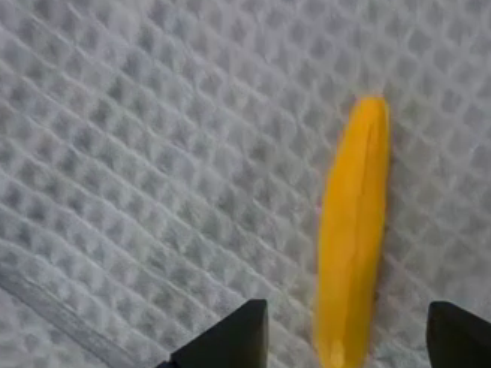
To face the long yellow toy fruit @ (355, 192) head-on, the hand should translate 2 millimetres to the right and 27 millimetres up.
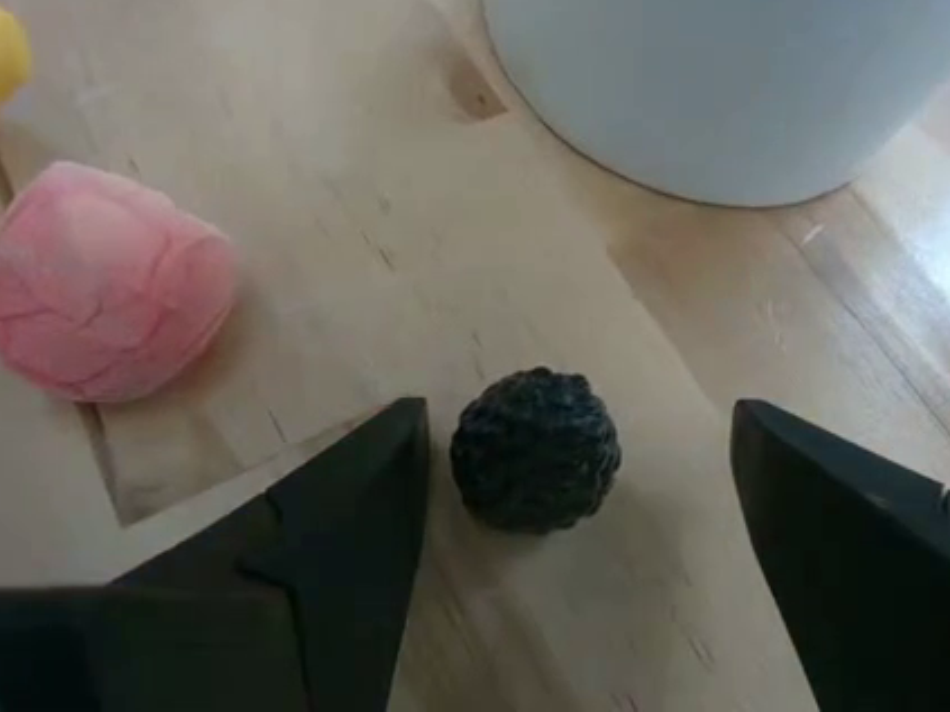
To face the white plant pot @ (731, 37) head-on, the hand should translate 20 millimetres to the right and 55 millimetres up.
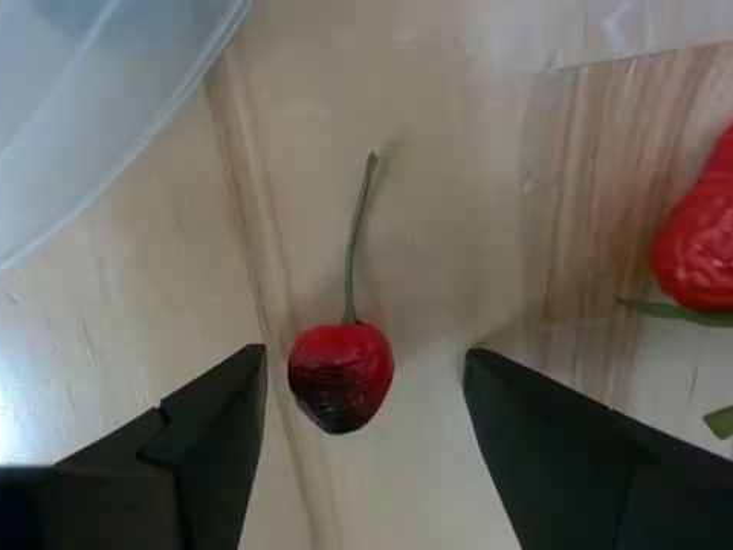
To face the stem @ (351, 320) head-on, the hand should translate 4 millimetres to the left and 11 millimetres up.
